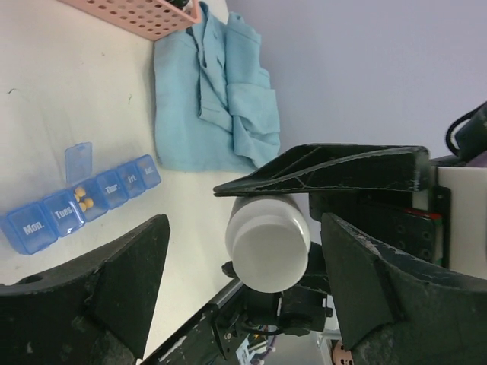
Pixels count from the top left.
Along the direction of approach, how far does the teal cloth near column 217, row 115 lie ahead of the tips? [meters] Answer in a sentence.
In the gripper's forward direction, the gap from the tips to the teal cloth near column 217, row 115 measures 0.346 meters.
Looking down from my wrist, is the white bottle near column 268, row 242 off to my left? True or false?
False.
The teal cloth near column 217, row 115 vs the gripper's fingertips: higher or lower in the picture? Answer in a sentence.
The teal cloth near column 217, row 115 is higher in the picture.
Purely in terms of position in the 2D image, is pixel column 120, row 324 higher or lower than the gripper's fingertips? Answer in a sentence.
Pixel column 120, row 324 is lower in the 2D image.
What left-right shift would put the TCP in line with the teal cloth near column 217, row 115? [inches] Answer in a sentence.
Compared with the fingertips, the teal cloth near column 217, row 115 sits off to the side by 2.0 inches left.
